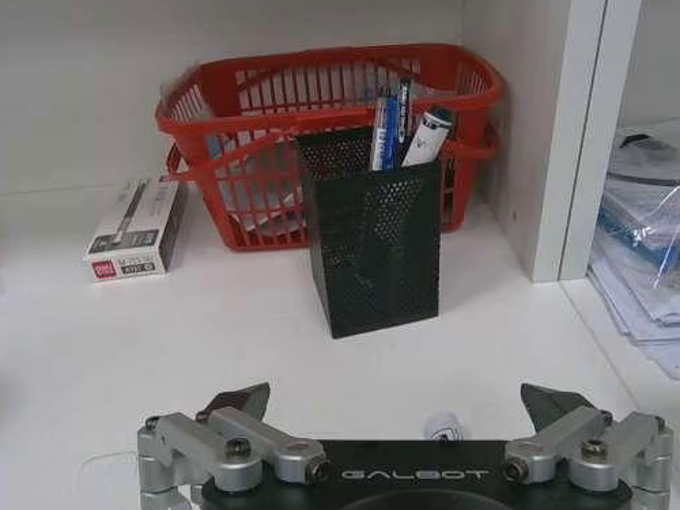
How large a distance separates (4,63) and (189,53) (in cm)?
16.8

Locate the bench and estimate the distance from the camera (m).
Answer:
(105, 391), 0.319 m

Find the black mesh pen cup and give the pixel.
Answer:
(377, 248)

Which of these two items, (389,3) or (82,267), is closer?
(82,267)

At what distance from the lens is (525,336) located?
1.060ft

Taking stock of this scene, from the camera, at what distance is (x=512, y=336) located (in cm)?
32.4

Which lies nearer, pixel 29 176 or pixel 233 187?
pixel 233 187

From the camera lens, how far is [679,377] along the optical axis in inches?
11.15

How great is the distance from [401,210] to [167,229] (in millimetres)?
229

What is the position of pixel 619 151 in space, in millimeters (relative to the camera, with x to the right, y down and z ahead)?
(242, -90, 448)

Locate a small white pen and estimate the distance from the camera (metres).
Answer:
[444, 426], 0.261 metres

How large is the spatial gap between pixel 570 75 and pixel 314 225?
0.166 metres

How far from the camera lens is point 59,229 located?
50.1cm

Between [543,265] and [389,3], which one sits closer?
[543,265]

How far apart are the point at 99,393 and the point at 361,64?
0.358 m

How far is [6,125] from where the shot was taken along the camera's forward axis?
1.767 ft

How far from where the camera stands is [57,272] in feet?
1.432

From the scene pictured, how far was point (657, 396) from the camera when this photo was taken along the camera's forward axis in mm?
275

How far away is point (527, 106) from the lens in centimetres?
34.8

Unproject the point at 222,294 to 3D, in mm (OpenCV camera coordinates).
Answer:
(-85, 29, 391)
